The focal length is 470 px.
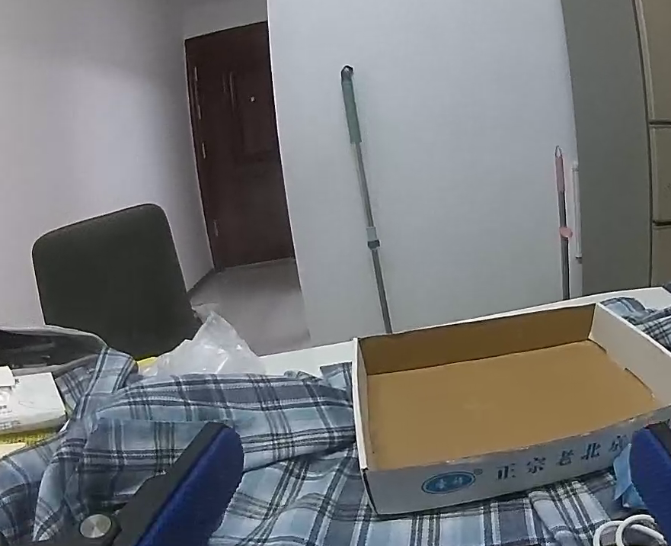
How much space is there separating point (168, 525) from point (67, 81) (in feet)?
8.887

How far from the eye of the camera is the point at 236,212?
13.734 ft

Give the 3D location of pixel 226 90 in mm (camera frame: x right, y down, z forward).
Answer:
(-1032, -1609, 3909)

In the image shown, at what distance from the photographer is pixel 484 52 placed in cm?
131.3

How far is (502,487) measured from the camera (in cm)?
24.8

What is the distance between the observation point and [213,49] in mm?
3831

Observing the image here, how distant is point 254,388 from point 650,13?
114.0 centimetres

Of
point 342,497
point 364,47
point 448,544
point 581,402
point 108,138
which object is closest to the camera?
point 448,544

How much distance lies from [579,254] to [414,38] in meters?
0.916

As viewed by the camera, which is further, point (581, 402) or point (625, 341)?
point (625, 341)

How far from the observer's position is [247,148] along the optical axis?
158.48 inches

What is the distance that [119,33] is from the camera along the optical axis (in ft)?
8.688

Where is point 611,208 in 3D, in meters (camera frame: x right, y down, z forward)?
(0.784, -0.195, 1.168)

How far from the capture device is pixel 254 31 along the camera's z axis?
3.754 metres

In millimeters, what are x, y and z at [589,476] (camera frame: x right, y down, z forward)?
(158, 133, 248)

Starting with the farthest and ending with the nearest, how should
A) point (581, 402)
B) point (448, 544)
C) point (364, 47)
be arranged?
point (364, 47)
point (581, 402)
point (448, 544)

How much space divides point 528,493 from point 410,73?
134.2cm

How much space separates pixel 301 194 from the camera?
1.467m

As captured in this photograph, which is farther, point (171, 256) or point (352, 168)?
point (352, 168)

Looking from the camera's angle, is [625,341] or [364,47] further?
[364,47]

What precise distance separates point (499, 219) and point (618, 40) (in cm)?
69.5

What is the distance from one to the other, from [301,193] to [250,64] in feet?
9.601

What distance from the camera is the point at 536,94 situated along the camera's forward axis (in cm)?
133.2
